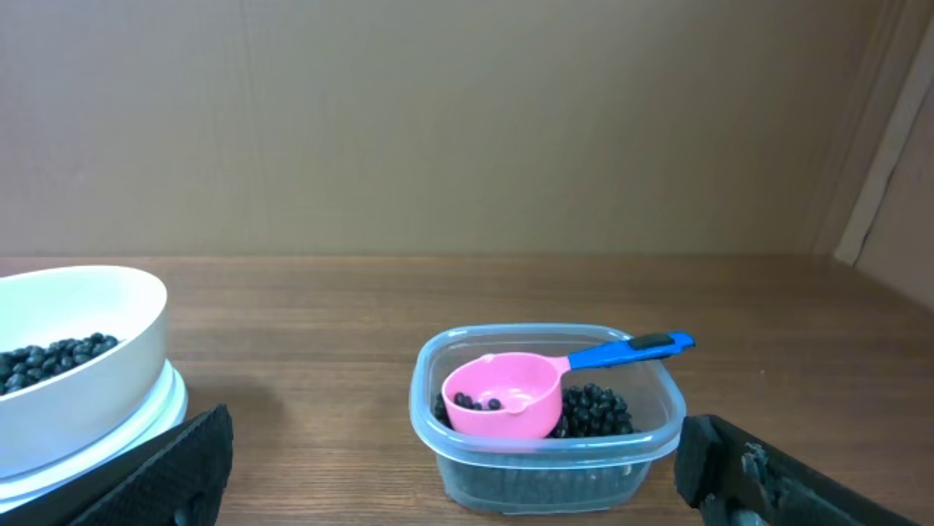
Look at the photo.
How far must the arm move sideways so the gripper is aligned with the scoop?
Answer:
Right: 0.031 meters.
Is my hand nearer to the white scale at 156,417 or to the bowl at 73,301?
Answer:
The white scale.
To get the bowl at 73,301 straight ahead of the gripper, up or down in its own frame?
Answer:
Down.
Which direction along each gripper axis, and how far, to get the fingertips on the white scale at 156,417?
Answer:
Left: 0.206 meters, then down: 0.154 meters, then forward: 0.170 meters.
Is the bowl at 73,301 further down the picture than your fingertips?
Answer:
No.
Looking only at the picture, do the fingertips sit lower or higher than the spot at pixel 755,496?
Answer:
Higher.
